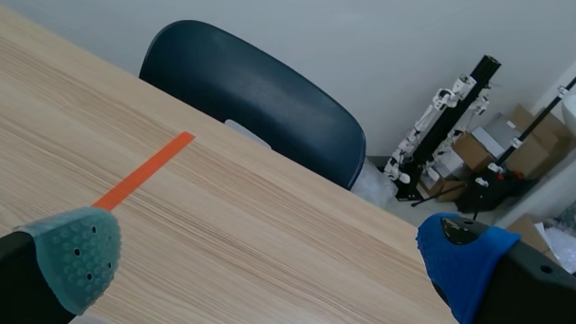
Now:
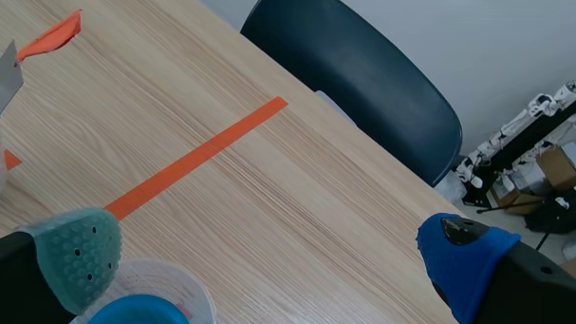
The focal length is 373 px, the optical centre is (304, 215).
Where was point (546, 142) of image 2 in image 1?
[456, 131]
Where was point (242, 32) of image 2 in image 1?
[141, 77]
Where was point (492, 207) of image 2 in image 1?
[424, 198]
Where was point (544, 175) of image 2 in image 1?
[462, 160]
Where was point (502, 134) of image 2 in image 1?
[416, 130]
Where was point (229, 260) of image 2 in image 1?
[154, 298]
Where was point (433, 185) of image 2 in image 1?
[349, 188]
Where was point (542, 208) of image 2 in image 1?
[467, 191]
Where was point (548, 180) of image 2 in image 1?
[467, 164]
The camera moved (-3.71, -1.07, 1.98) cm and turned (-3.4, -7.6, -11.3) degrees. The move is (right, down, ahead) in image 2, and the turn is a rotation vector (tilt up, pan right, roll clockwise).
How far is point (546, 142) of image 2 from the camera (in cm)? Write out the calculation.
In image 1: (456, 131)
Lens distortion: small
With the camera's turn undone = (456, 131) rotated by (3.4, 7.6, 11.3) degrees = (537, 140)
Shift in x = 537 - 546 = -9 px, too small to triangulate
Depth ≈ 166.5 cm
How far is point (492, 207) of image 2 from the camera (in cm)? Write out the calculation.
In image 1: (424, 198)
Lens distortion: small
With the camera's turn undone = (424, 198) rotated by (3.4, 7.6, 11.3) degrees = (485, 205)
Shift in x = 485 - 492 = -7 px, too small to triangulate
Depth ≈ 197.7 cm
